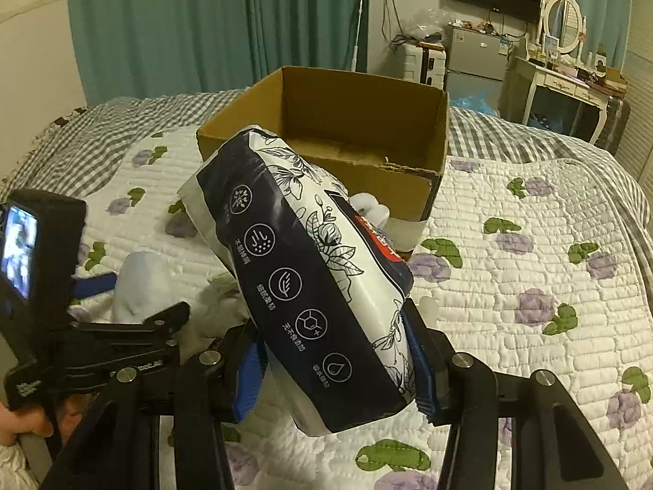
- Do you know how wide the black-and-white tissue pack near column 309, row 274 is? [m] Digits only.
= 0.055
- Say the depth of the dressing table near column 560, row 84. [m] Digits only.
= 1.343
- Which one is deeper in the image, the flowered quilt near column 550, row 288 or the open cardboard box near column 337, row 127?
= open cardboard box
